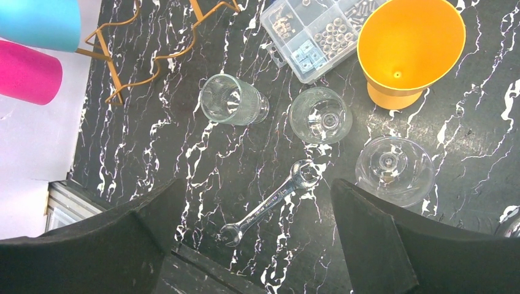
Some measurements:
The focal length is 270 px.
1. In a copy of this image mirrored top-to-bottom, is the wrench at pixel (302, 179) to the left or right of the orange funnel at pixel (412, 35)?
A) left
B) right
A) left
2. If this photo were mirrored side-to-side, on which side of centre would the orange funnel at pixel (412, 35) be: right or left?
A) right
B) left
B) left
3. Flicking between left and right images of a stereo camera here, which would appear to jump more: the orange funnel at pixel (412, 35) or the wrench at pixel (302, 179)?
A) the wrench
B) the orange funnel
B) the orange funnel
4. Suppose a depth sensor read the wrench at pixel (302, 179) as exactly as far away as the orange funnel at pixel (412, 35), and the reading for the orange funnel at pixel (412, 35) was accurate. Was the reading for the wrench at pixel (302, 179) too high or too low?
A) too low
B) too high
A) too low
